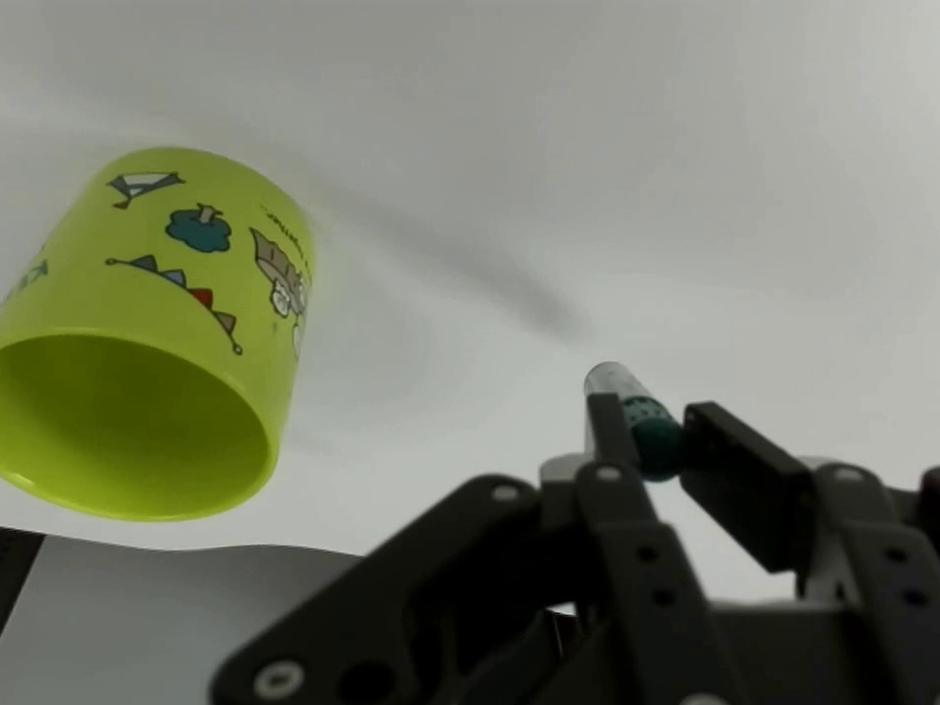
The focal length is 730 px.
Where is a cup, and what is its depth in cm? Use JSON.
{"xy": [192, 276], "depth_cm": 20.7}
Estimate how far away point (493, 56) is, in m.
0.233
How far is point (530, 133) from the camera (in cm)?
25.3
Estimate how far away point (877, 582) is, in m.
0.092
